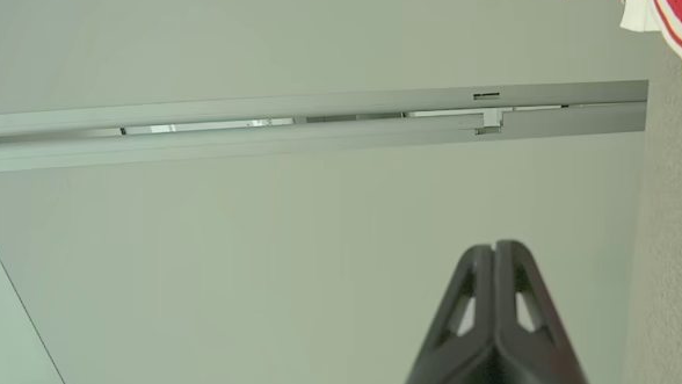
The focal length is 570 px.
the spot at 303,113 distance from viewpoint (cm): 79
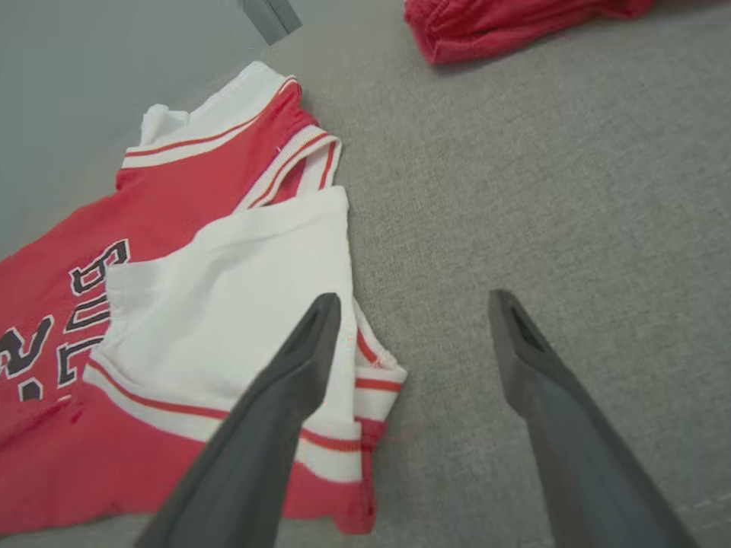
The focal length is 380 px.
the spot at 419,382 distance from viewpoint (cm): 13
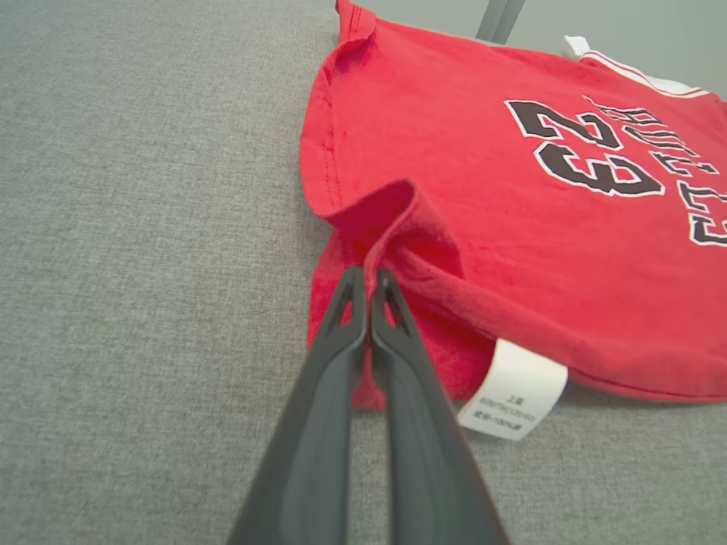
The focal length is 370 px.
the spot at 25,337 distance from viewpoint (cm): 11
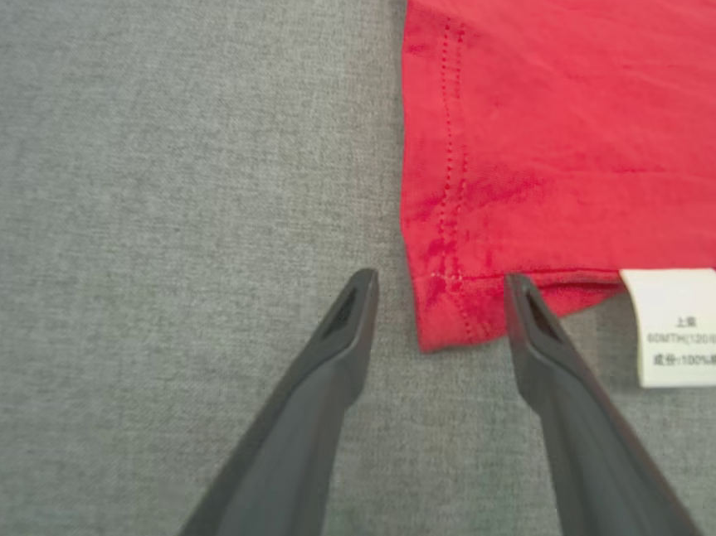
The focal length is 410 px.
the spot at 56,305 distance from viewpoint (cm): 11
